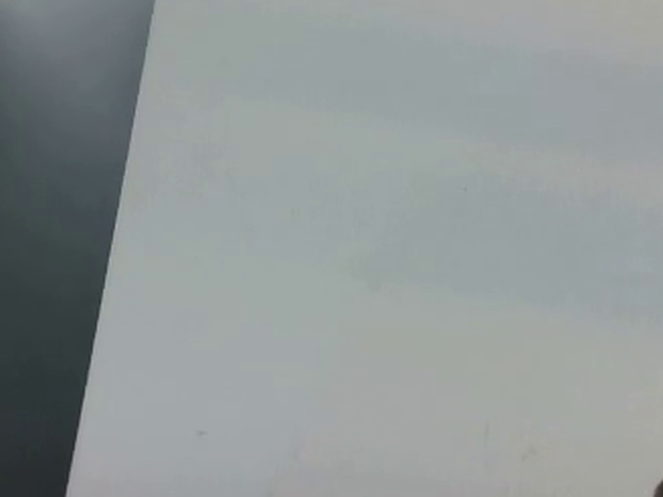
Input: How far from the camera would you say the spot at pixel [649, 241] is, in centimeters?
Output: About 40.8 cm from the camera.
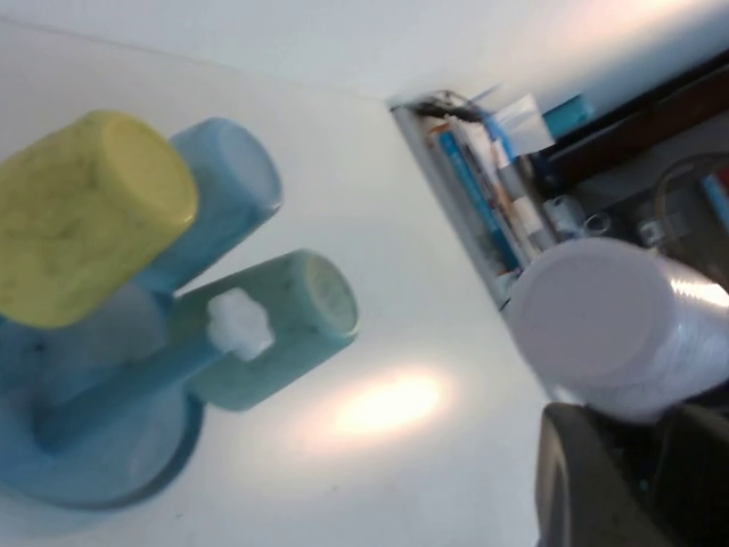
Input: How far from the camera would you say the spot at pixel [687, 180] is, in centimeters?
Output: About 279.6 cm from the camera.
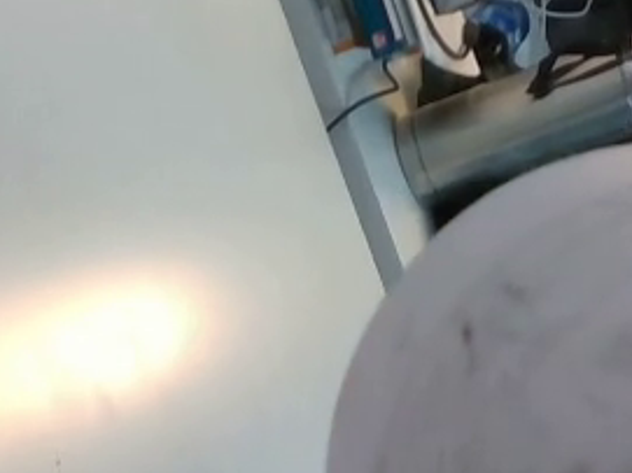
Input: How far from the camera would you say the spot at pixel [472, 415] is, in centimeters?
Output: About 12.2 cm from the camera.
